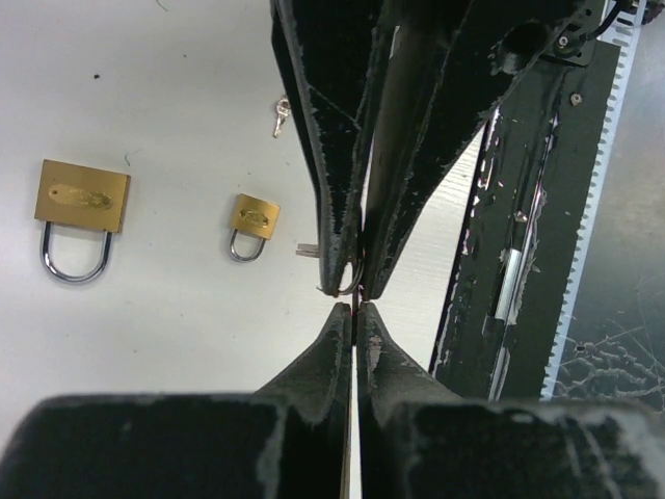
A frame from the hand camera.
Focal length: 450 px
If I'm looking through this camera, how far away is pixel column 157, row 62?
40 centimetres
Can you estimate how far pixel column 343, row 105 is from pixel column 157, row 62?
37 centimetres
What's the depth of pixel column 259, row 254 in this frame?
41 centimetres
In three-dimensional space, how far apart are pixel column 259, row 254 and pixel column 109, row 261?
13 centimetres
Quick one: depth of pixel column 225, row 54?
40 centimetres
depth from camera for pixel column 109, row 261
40 centimetres
